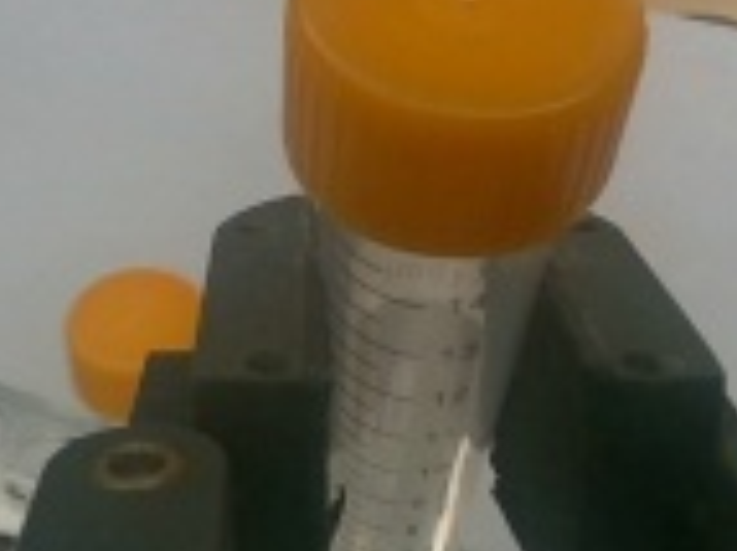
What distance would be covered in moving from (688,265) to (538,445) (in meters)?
0.279

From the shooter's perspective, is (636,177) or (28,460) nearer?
(28,460)

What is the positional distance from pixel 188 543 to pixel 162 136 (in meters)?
0.343

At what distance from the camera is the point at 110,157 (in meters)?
0.388

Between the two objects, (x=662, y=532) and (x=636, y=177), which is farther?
(x=636, y=177)

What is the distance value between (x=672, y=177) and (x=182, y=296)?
0.260 meters

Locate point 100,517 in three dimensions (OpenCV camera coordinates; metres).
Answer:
(-0.016, 0.015, 0.067)

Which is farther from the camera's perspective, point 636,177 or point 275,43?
point 275,43

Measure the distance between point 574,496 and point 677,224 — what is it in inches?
11.79

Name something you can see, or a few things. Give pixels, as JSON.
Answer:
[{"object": "orange-capped tube", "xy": [450, 249]}]

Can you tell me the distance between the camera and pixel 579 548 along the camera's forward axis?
3.17 inches

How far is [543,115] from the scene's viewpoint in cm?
6.5

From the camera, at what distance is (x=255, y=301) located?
0.085 meters

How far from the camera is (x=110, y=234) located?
1.179ft

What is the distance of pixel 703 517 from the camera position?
7.8cm

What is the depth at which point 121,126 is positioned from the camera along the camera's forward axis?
0.400m

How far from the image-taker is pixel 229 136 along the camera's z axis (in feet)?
1.300

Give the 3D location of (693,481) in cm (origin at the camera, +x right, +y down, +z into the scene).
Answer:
(2.2, 1.4, 7.8)
